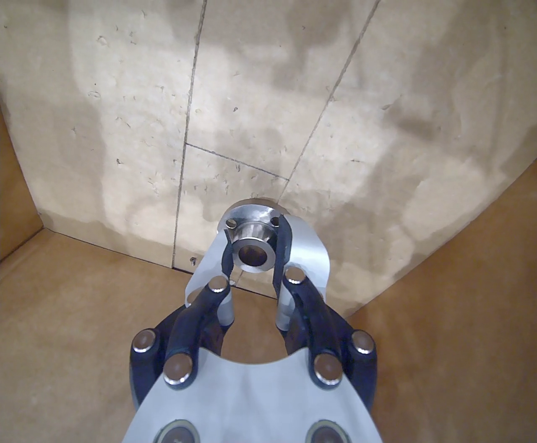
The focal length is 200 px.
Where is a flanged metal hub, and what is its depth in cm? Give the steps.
Pixel: (250, 222)
Endpoints: (240, 267), (258, 199)
Span in pixels = √((258 - 240)² + (267 - 199)²) = 70 px
Actual span ≈ 4.5 cm
Distance from the camera = focal length × actual span / span in pixels = 200 × 4.5 / 70 = 12.9 cm
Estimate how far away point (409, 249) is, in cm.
13.9
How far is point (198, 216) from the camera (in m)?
0.145
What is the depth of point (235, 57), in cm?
8.5
